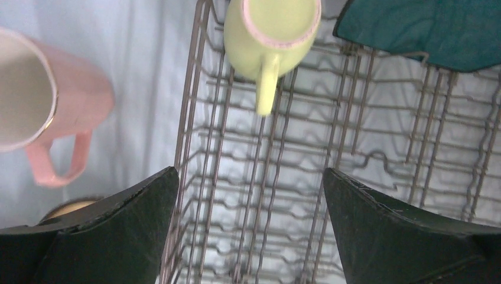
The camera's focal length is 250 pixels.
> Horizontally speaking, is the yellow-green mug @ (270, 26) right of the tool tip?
yes
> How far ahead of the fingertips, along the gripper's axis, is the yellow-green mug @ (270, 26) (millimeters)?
93
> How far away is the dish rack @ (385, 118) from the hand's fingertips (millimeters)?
229
